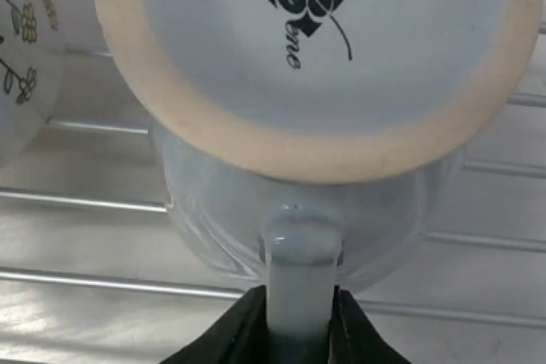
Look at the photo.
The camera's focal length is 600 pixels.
The distance from the fingertips to the pale blue mug located at 315,8 is 78 millimetres.
